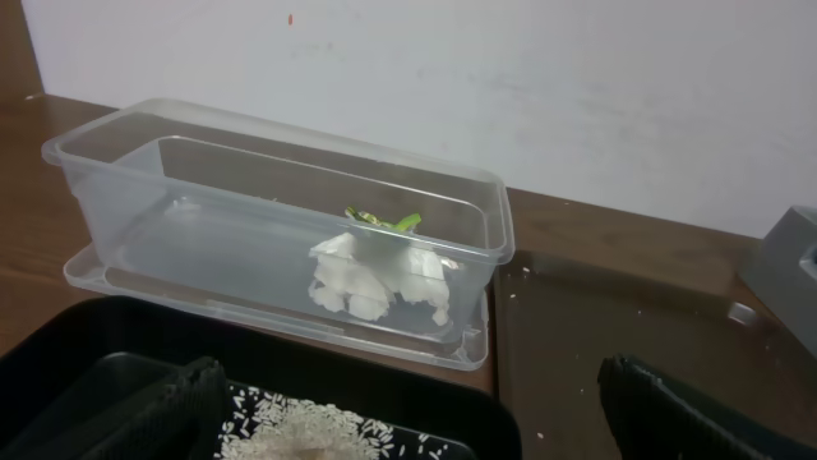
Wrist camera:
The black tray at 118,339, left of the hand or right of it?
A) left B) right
A
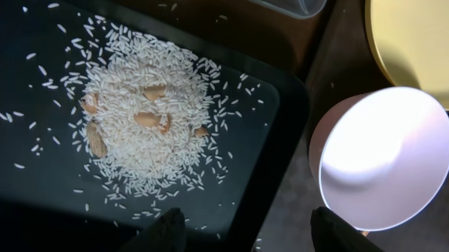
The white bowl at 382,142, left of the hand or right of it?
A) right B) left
A
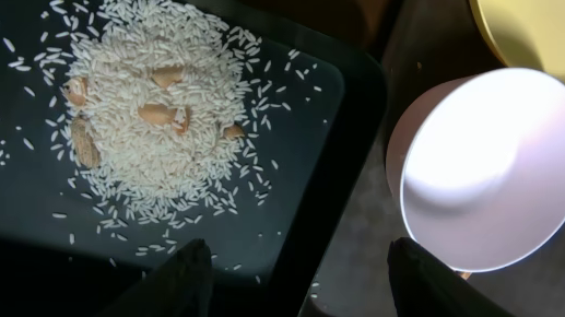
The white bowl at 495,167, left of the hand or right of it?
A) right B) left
A
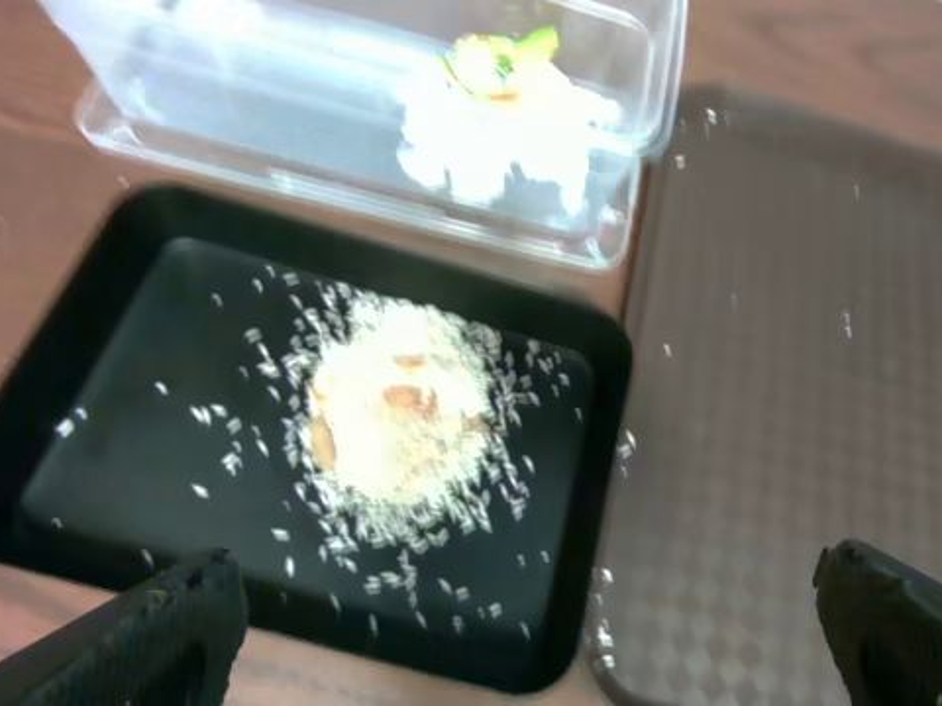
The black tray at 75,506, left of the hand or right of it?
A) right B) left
B
